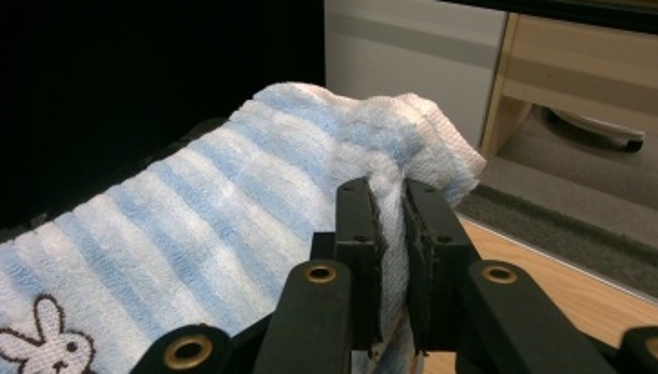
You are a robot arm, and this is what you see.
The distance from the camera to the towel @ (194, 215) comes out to 132 millimeters.
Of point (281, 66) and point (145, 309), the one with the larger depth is point (281, 66).
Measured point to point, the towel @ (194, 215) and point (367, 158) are 59 millimeters apart.
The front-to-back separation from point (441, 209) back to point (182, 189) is 52 millimeters.
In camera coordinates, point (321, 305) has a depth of 61 millimeters.
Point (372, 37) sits 1441 millimeters from the camera.
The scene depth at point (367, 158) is 119 millimeters.
